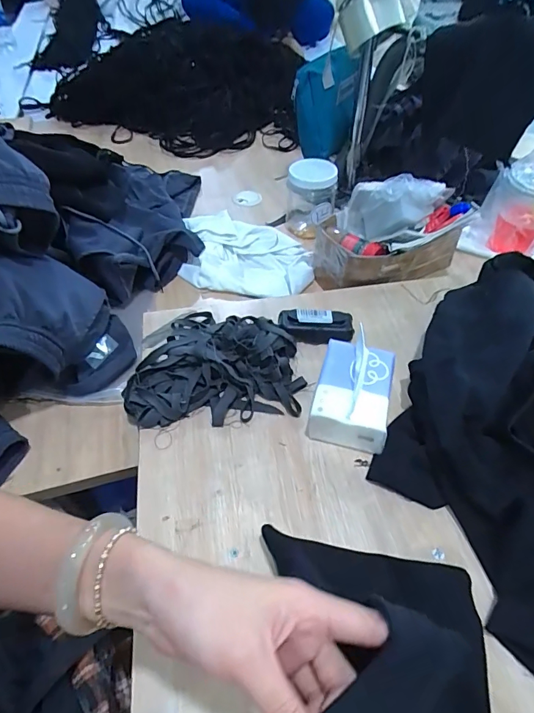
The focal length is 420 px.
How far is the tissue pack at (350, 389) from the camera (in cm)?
51.2
